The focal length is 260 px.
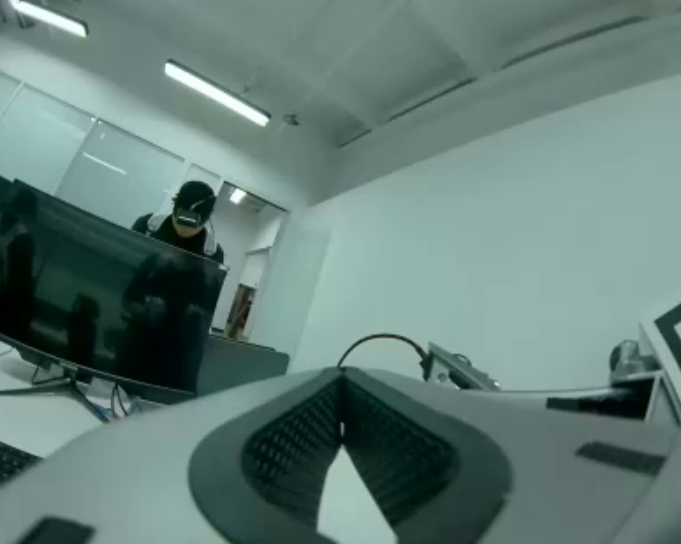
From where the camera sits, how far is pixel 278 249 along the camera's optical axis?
3.310 m

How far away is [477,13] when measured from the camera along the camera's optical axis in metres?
1.353

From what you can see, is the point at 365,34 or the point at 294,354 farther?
the point at 294,354

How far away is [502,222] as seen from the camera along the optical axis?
126.9 centimetres

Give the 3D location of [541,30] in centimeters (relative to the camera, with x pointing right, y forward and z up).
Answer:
(162.1, 128.5, 186.9)

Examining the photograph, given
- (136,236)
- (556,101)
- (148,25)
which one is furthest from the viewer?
(148,25)

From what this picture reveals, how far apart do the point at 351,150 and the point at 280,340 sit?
2539 mm

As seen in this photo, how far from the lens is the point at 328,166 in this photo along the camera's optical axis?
354.9 centimetres

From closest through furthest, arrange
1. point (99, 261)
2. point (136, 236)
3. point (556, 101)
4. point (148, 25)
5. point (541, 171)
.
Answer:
1. point (99, 261)
2. point (136, 236)
3. point (541, 171)
4. point (556, 101)
5. point (148, 25)

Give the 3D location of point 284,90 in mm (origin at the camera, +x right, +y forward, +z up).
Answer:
(-706, 2779, 2218)

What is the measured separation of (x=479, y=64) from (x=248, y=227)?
3036 mm

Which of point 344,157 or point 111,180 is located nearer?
point 111,180

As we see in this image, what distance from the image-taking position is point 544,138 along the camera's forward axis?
113.3 cm

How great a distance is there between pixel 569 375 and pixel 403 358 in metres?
0.889

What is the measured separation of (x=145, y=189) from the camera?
2395 millimetres

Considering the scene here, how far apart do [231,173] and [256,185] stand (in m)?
0.335

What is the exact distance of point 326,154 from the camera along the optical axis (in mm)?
3533

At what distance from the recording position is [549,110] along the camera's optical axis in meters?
1.309

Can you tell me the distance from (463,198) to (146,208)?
9.824ft

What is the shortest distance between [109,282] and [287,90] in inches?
125.38

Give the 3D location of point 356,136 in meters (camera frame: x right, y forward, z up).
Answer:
(0.214, 3.283, 1.825)

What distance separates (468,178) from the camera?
4.972 feet

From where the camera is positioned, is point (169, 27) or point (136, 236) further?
point (169, 27)
